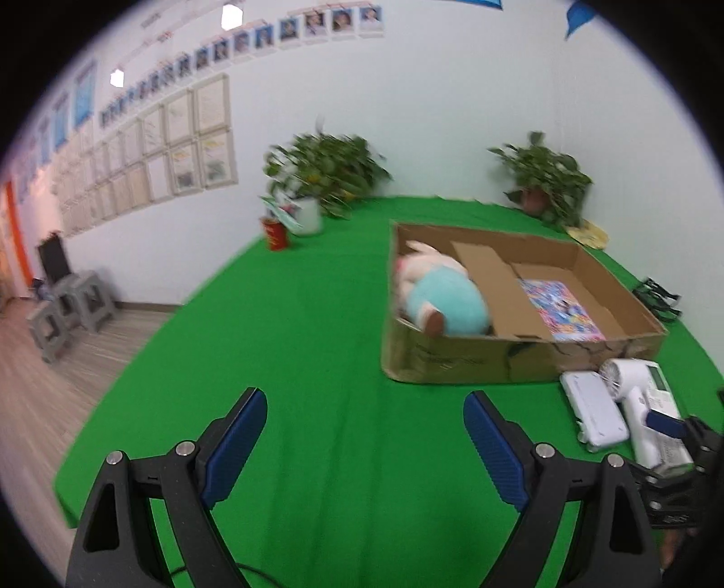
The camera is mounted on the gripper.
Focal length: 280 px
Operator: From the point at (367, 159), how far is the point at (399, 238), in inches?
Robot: 26.7
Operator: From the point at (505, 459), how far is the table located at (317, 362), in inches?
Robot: 11.3
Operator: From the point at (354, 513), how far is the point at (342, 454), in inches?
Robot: 2.4
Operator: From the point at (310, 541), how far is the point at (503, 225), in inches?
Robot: 39.7
